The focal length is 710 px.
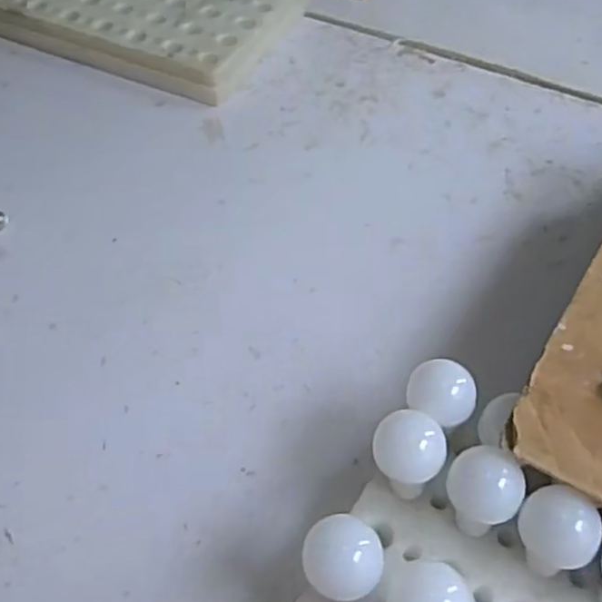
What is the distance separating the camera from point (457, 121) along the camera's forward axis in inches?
45.62

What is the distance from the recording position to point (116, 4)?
126.0 cm

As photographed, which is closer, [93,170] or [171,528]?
[171,528]

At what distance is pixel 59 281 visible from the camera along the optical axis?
940mm

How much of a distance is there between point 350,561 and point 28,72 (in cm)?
108.4

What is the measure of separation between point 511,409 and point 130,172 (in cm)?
71.4

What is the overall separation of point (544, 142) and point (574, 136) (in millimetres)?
55

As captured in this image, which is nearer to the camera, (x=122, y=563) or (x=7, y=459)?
(x=122, y=563)

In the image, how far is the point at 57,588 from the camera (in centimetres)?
69.9

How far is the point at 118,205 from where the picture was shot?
1.043 metres

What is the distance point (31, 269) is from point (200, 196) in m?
0.265

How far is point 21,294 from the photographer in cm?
91.6

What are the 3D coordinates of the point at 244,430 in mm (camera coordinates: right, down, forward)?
(-65, 150, 816)

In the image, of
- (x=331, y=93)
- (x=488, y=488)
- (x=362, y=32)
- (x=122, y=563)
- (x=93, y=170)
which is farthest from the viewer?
(x=362, y=32)

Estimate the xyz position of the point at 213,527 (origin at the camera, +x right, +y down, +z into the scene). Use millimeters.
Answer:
(-91, 237, 741)

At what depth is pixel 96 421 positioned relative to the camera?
0.816 meters

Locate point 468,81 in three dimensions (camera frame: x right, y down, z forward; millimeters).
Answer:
(294, -385, 1233)

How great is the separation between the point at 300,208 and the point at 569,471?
58.4cm

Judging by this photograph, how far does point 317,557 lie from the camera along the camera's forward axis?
0.576m

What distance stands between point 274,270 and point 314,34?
0.581m

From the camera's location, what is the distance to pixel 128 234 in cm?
101.2

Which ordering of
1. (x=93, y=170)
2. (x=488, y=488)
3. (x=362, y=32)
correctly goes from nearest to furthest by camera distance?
(x=488, y=488) < (x=93, y=170) < (x=362, y=32)
